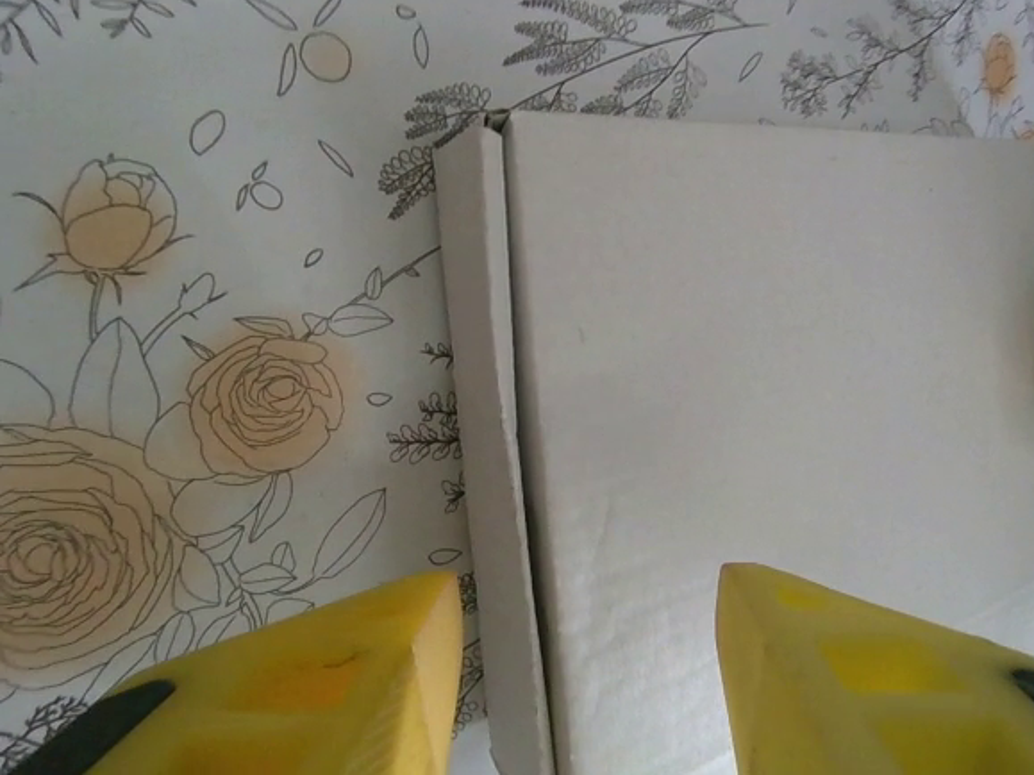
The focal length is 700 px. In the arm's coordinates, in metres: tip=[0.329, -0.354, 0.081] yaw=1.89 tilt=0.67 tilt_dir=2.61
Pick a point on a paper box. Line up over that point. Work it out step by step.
Paper box: pixel (763, 345)
Where the gripper would land: (482, 532)
Offset right in the image ≈ 0.058 m
Offset up in the image ≈ 0.032 m
Image right, in the arm's axes = (cos(yaw), sin(yaw)) = (cos(1.89), sin(1.89)) = (-0.314, 0.949)
Image up, in the arm's axes = (-sin(yaw), cos(yaw)) = (-0.949, -0.314)
Move = offset right · image right + offset up · image up = 0.058 · (-0.314, 0.949) + 0.032 · (-0.949, -0.314) = (-0.049, 0.045) m
Target = tip + move = (0.329, -0.354) + (-0.049, 0.045) = (0.280, -0.309) m
Length of the move = √((-0.049)² + 0.045²) = 0.067 m
Lined up to begin with (within 0.02 m)? 0.067 ≥ 0.02, so no
